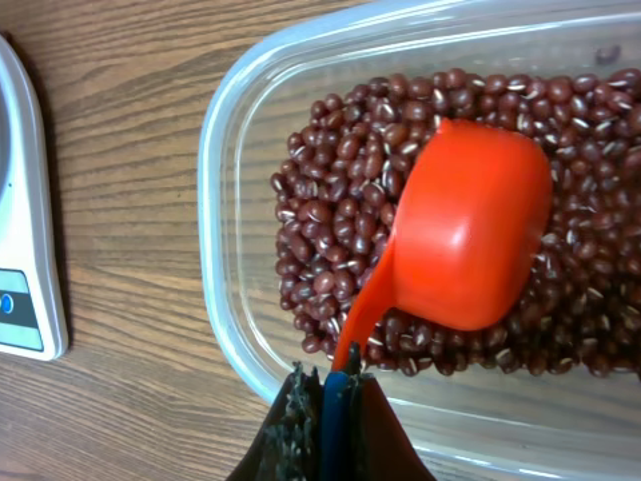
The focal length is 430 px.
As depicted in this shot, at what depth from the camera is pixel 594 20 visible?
144mm

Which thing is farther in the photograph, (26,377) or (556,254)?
(26,377)

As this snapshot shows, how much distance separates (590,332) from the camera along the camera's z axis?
0.122m

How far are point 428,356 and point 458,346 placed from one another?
0.010 metres

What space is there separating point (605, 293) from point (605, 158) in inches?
1.54

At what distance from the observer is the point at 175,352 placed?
0.254m

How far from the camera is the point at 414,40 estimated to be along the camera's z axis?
170 mm

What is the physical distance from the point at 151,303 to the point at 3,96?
0.484ft

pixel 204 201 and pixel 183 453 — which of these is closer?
pixel 204 201

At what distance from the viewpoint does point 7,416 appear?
0.342 metres

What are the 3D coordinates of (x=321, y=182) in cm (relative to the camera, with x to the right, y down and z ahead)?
(0.1, -2.0, 14.9)

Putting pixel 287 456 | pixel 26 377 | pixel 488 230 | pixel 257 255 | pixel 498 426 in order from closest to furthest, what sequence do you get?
pixel 287 456
pixel 488 230
pixel 498 426
pixel 257 255
pixel 26 377

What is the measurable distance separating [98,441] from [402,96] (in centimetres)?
29.6

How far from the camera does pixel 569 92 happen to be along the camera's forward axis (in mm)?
122

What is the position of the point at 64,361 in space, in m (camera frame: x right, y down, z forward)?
(-0.173, 0.082, 0.302)

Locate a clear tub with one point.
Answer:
[227, 279]

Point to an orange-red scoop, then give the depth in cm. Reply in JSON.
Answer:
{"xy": [469, 229], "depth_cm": 10.9}

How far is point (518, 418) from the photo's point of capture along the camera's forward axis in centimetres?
17.1

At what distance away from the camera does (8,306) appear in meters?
0.291
